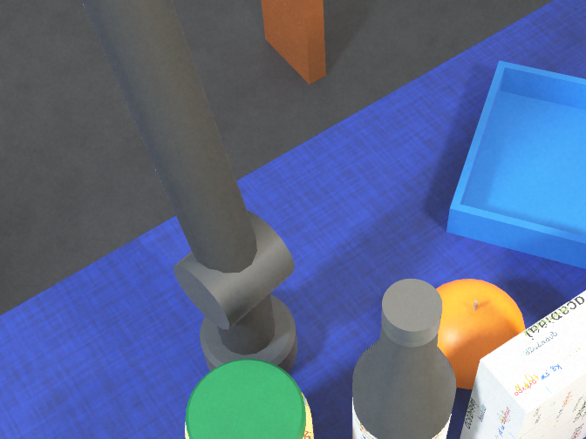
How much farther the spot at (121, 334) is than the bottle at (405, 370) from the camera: 23.3 centimeters.
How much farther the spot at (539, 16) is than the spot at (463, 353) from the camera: 26.5 centimeters.
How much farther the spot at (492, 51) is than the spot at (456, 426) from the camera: 20.6 centimeters.
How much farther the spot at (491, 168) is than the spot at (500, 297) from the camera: 14.3 centimeters.
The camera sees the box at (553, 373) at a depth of 50.1 centimeters.
